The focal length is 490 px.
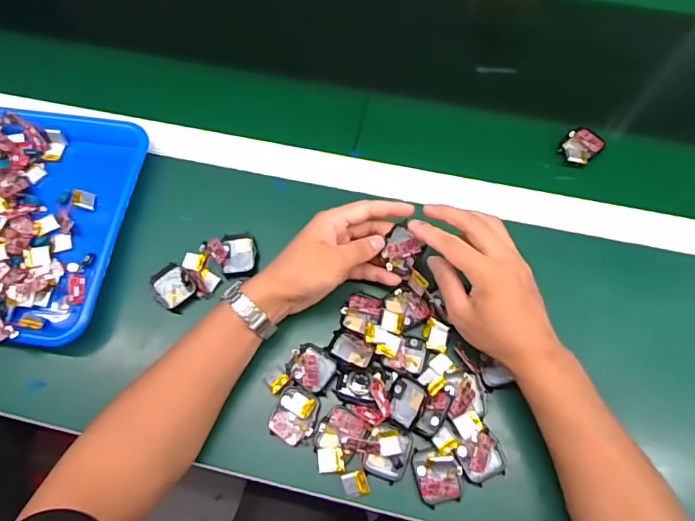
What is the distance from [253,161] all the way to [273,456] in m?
0.381

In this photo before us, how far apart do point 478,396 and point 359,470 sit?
0.124 metres

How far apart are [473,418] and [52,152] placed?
0.519m

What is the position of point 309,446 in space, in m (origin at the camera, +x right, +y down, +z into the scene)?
(-0.033, 0.163, 0.429)

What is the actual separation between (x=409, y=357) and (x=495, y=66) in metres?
0.846

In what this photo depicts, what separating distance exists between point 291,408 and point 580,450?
0.776ft

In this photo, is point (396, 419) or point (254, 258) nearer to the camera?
point (396, 419)

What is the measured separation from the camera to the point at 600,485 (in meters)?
0.365

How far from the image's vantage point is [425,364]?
1.473ft

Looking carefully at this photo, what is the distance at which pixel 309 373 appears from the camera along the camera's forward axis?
0.447 metres

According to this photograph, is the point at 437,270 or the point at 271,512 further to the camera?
the point at 271,512

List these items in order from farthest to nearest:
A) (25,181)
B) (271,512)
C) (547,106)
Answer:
(547,106) > (271,512) > (25,181)

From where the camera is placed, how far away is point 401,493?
0.416 metres

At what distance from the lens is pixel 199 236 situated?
0.533 meters

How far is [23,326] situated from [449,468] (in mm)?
405

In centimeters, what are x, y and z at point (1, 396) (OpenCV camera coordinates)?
(-33.8, 13.3, 47.8)

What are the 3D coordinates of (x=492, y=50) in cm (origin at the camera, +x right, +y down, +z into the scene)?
(31.0, -44.8, 104.5)

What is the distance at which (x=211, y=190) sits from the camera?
0.549 m

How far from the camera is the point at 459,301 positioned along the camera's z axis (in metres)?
0.410

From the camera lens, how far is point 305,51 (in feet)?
2.733

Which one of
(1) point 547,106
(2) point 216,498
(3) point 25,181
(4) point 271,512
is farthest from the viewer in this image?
(1) point 547,106

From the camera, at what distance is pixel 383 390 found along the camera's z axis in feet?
1.440

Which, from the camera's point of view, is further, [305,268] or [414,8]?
[414,8]
